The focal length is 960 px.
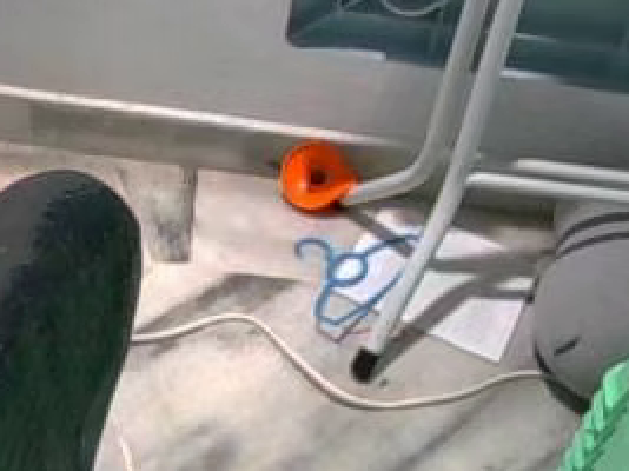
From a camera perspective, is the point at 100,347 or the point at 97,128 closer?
the point at 100,347

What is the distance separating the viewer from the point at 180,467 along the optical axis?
1.030 metres

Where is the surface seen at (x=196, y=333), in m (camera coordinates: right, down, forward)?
(-0.136, 0.111, 1.154)

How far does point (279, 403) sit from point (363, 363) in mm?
106

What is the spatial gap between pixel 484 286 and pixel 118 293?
1.185 metres

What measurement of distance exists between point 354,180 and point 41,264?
1.230 metres

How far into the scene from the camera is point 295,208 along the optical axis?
4.346ft

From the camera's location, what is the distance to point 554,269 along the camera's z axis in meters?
1.171

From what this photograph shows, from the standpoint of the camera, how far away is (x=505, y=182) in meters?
1.094

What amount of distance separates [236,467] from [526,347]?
0.389m

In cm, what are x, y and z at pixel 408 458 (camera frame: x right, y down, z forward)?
(10.3, 23.9, 106.5)

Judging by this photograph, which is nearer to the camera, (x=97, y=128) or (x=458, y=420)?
(x=458, y=420)

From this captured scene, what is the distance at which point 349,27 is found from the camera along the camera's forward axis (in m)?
1.085

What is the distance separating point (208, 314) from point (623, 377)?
49.2cm

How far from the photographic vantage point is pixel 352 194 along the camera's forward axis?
1289mm

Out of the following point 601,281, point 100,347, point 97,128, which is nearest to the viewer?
point 100,347

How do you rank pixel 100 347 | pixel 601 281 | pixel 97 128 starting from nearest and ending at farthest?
pixel 100 347 < pixel 601 281 < pixel 97 128

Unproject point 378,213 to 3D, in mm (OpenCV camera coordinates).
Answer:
(89, -33, 1333)

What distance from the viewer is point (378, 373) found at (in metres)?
1.141

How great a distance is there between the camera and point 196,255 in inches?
49.03

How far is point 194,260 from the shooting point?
4.062 feet

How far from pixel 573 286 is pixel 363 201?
0.985 ft
